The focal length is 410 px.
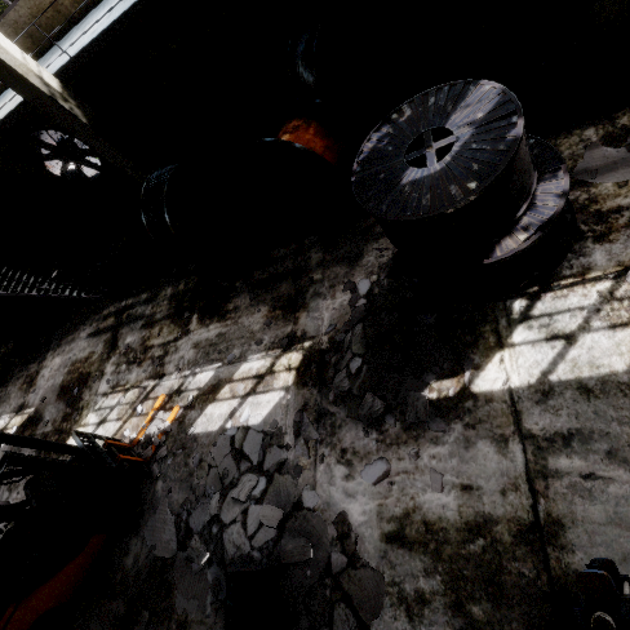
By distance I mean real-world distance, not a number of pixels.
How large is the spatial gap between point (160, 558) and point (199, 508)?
0.94 meters

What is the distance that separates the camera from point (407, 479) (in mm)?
5089

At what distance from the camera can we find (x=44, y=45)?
386 inches

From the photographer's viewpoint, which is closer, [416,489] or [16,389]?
[416,489]

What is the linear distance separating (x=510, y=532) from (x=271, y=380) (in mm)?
4032

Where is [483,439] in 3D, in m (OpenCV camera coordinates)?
(1.96, 1.43, 4.76)

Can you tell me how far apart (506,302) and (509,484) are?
218 cm

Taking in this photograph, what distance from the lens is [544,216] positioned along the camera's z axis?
4464 millimetres

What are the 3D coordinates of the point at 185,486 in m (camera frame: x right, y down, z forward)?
(-2.10, 2.78, 7.14)

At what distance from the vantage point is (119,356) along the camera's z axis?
10031 millimetres

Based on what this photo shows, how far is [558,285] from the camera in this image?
4.94m

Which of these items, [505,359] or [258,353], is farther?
[258,353]

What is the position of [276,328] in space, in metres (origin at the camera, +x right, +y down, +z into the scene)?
(-0.66, 0.22, 7.46)

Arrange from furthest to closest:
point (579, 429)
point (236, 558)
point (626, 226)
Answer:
point (236, 558) → point (626, 226) → point (579, 429)

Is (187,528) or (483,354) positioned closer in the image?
(483,354)

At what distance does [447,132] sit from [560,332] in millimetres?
2745

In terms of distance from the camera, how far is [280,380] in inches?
272

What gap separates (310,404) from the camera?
251 inches

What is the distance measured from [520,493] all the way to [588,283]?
100 inches

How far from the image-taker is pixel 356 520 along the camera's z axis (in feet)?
17.2

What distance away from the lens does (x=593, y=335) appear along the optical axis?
4.51 metres

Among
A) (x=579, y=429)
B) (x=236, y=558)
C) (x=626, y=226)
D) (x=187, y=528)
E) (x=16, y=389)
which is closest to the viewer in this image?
(x=579, y=429)

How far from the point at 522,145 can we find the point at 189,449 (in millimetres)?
6827
